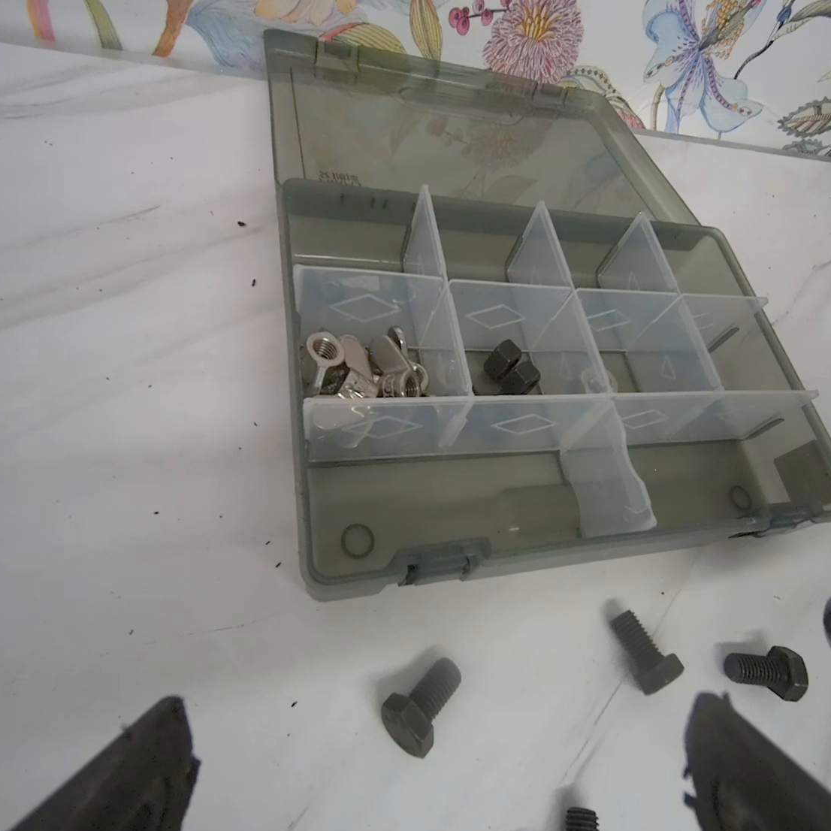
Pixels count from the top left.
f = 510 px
Prompt: In reach or out of reach: with a 40 cm straight-line reach from the fingertips, is the black nuts located at column 507, row 370 within reach?
Response: yes

Prompt: Which way, left or right, should the sorted wing nuts located at column 360, row 367 be dragged across the image to reach the black nuts located at column 507, row 370?
Response: right

Prompt: Look at the black nuts located at column 507, row 370. Is the black screw farther from the camera than that, or closer?
Response: closer

